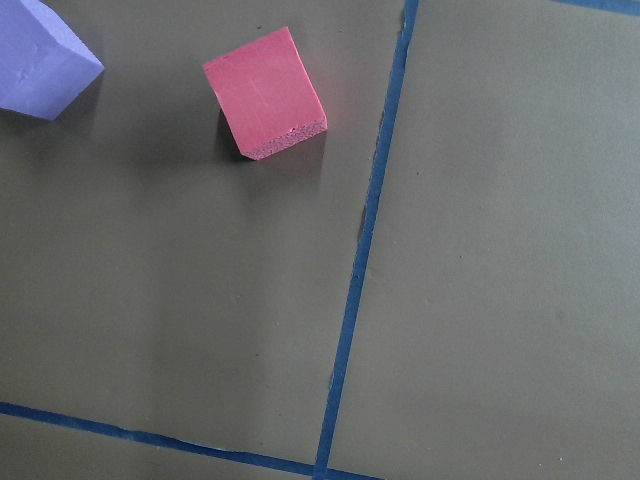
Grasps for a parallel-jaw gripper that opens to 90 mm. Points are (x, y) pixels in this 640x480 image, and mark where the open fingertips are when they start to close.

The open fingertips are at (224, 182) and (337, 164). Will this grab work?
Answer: No

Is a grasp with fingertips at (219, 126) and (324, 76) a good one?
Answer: Yes

